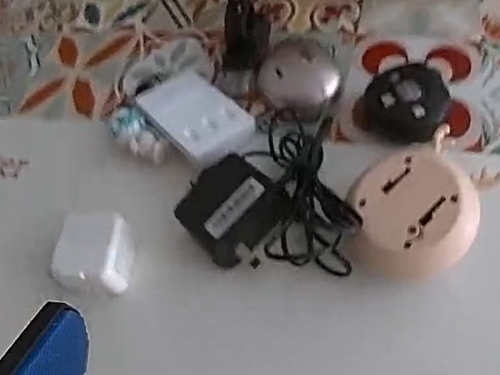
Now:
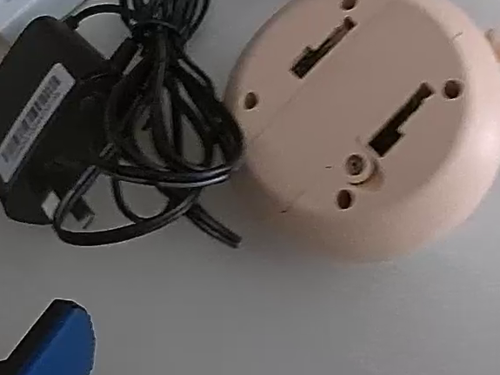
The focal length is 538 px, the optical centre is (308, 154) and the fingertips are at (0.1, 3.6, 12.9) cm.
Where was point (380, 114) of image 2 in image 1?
[424, 208]
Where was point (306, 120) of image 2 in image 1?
[389, 211]
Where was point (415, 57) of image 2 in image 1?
[438, 184]
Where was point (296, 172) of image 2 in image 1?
[385, 233]
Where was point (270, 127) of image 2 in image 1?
[372, 214]
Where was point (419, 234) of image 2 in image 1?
[439, 262]
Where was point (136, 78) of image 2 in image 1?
[297, 191]
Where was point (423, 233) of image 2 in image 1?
[440, 262]
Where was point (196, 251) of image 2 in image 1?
[316, 278]
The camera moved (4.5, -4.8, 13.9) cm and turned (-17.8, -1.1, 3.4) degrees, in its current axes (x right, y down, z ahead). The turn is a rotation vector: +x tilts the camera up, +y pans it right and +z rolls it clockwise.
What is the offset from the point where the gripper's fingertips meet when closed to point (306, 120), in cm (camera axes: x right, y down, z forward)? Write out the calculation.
Same point in image 1: (389, 211)
Lens distortion: small
Without the rotation = (389, 211) rotated by (17.8, 1.1, -3.4) degrees = (399, 37)
Shift in x = 399 − 306 = 93 px
Pixels from centre = 399 − 308 = 91 px
Depth = (focal length × move right − pixels from centre × move ahead) / shift = (538 × 4.5 − 91 × 13.9) / 93 = (2421 − 1264.9) / 93 = 1156.1 / 93 = 12.4 cm
Right of the camera = (x − centre x) × depth / focal length = (306 − 308) × 12.4 / 538 = 0.0 cm
Down from the camera = (y − centre y) × depth / focal length = (120 − 154) × 12.4 / 538 = -0.8 cm
Offset = (right, down, depth) − fingertips = (0.0, -0.8, 12.4) − (0.1, 3.6, 12.9) = (-0.1, -4.4, -0.5) cm
Between the fingers? no
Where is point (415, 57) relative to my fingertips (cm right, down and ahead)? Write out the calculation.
Same point in image 1: (438, 184)
Lens distortion: too large to triangulate
Depth ≈ 11.6 cm
Right of the camera = (x − centre x) × depth / focal length = (415 − 308) × 11.6 / 538 = 2.3 cm
Down from the camera = (y − centre y) × depth / focal length = (57 − 154) × 11.6 / 538 = -2.1 cm
Offset = (right, down, depth) − fingertips = (2.3, -2.1, 11.6) − (0.1, 3.6, 12.9) = (2.2, -5.7, -1.3) cm
Between the fingers? no
